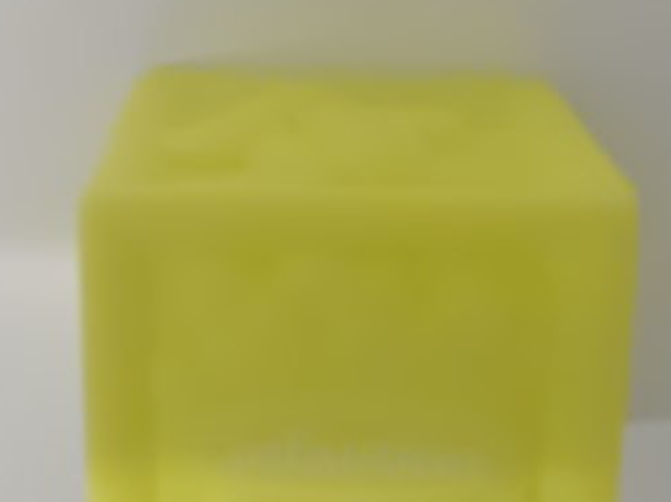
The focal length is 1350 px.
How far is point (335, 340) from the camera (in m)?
0.13
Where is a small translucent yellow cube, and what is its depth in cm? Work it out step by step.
Pixel: (356, 281)
Endpoints: (86, 374), (623, 386)
Apparent size = √((623 - 86)² + (386 - 374)²) = 537 px
True size ≈ 5.3 cm
Distance from the camera = focal length · true size / apparent size = 1350 · 5.3 / 537 = 13.3 cm
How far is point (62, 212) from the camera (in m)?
0.18
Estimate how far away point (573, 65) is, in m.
0.17
